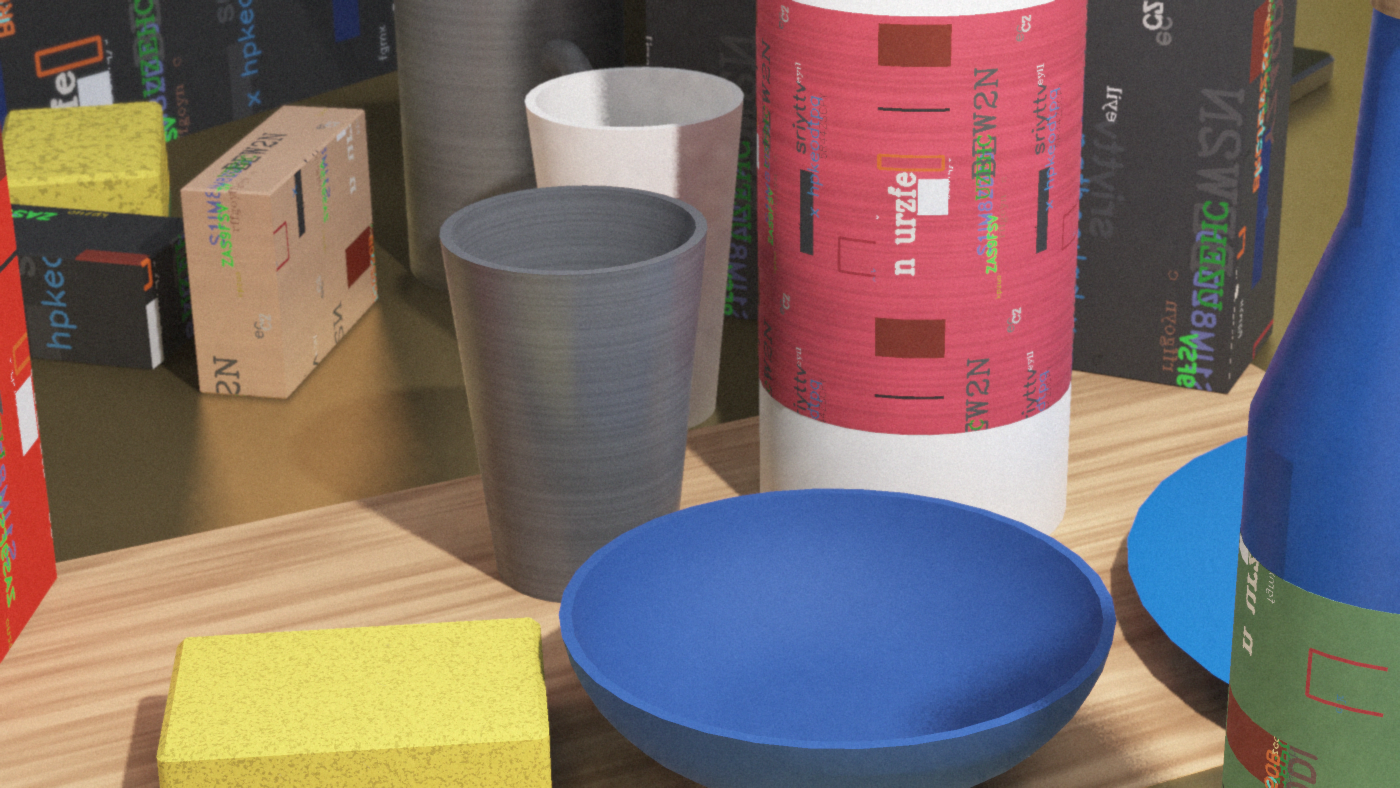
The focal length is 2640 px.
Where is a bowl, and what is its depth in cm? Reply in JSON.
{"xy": [837, 639], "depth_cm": 67.3}
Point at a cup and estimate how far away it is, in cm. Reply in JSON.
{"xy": [575, 365], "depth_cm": 67.1}
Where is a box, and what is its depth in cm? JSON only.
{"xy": [280, 250], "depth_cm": 82.4}
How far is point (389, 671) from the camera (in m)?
0.62
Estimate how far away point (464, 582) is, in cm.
72.0
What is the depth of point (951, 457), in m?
0.71
